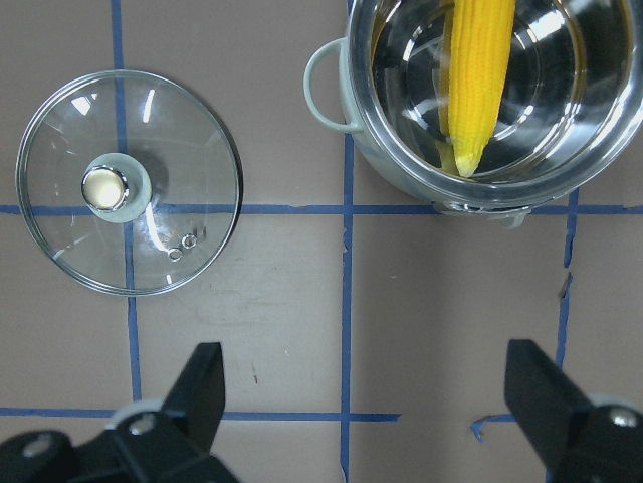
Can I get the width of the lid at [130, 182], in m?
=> Just about 0.23 m.
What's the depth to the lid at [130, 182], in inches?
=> The depth is 18 in.
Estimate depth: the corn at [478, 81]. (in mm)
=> 390 mm from the camera.
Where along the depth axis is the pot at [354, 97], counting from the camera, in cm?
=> About 34 cm from the camera.
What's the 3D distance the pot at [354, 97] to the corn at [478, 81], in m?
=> Somewhere around 0.12 m.
